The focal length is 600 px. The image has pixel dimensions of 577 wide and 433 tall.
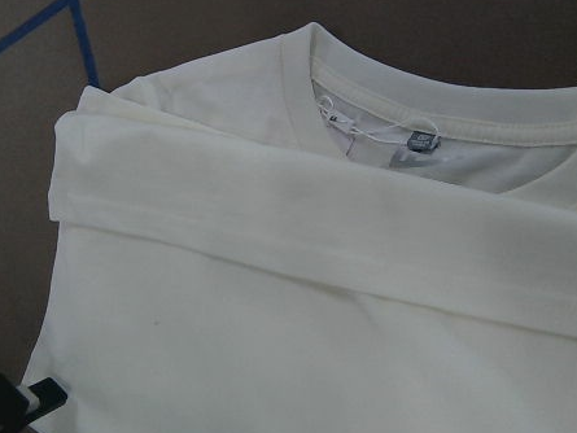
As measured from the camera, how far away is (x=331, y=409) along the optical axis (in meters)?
0.328

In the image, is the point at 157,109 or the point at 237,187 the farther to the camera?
the point at 157,109

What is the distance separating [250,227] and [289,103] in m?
0.078

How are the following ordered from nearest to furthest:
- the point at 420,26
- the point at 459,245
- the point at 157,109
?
the point at 459,245, the point at 420,26, the point at 157,109

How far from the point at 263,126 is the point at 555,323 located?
7.62 inches

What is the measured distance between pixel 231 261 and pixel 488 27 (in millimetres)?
195

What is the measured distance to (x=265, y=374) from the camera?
0.356 m

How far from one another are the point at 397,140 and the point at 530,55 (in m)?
0.078

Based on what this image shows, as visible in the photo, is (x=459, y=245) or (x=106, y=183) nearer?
(x=459, y=245)

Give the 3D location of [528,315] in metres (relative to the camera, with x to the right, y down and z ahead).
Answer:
(0.113, 0.047, 0.283)

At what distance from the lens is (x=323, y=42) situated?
0.348 m

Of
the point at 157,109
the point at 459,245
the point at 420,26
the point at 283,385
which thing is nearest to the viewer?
the point at 459,245

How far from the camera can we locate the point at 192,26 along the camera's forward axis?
390 mm

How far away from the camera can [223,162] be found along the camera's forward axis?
0.349 m

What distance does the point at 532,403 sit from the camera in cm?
28.4

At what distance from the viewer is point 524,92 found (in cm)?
29.1

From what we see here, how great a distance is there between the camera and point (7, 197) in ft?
1.529

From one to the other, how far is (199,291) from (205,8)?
7.16 inches

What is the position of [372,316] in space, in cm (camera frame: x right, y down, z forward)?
(4.5, 5.3, 32.0)

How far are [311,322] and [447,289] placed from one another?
8.3cm

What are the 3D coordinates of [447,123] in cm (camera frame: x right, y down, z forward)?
(8.3, -4.9, 31.4)

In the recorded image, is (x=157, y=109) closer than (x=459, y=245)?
No

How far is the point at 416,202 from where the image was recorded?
0.992 feet
